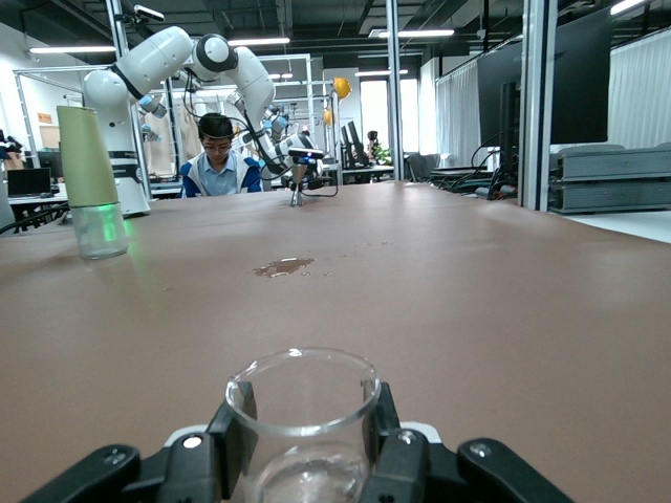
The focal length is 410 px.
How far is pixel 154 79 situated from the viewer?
1156 millimetres

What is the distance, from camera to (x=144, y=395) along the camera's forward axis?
0.807 ft

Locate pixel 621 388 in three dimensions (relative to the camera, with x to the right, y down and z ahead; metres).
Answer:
(0.155, 0.074, 0.220)

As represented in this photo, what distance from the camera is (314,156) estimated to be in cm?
124.0

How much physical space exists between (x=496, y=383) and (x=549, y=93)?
2.132 ft

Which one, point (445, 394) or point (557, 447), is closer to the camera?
point (557, 447)

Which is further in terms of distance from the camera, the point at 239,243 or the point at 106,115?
the point at 106,115

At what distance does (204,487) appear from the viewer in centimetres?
8.8

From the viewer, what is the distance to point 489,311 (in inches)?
13.22

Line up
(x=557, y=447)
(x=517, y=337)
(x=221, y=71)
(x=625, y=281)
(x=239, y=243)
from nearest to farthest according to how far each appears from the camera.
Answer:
1. (x=557, y=447)
2. (x=517, y=337)
3. (x=625, y=281)
4. (x=239, y=243)
5. (x=221, y=71)

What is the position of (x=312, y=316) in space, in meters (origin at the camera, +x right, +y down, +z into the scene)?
(-0.022, 0.055, 0.352)

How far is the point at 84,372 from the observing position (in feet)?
0.92

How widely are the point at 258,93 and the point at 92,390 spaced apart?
1.23m

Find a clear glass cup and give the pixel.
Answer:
(305, 424)

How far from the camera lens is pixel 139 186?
1.19 metres

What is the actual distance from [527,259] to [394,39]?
159.4cm

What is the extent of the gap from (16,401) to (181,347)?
10.2 cm

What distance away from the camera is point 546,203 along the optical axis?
751 mm
